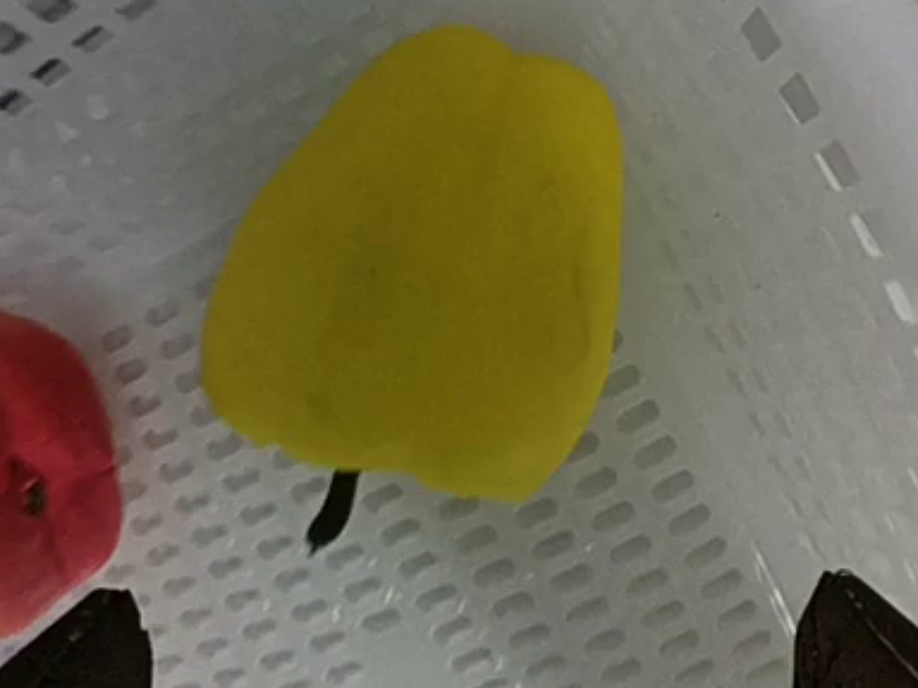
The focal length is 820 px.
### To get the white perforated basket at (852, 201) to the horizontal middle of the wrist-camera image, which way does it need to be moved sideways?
Left

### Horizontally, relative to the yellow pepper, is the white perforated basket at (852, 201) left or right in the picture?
Right

